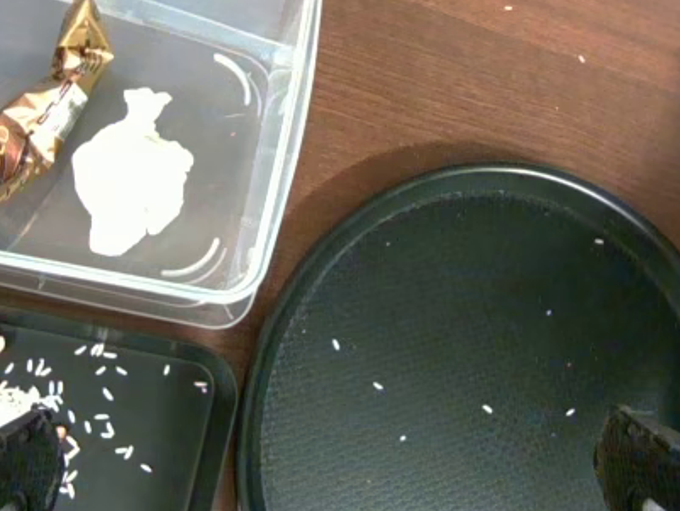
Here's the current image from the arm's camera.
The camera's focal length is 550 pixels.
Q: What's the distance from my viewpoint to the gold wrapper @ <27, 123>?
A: around 29.1 centimetres
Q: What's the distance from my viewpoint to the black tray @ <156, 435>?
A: around 31.0 centimetres
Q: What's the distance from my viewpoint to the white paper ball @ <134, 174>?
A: around 29.0 centimetres
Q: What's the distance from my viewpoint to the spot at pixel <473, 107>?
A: around 40.8 centimetres
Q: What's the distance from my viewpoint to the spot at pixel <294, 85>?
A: around 26.6 centimetres
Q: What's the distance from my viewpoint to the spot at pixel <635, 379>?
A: around 39.5 centimetres
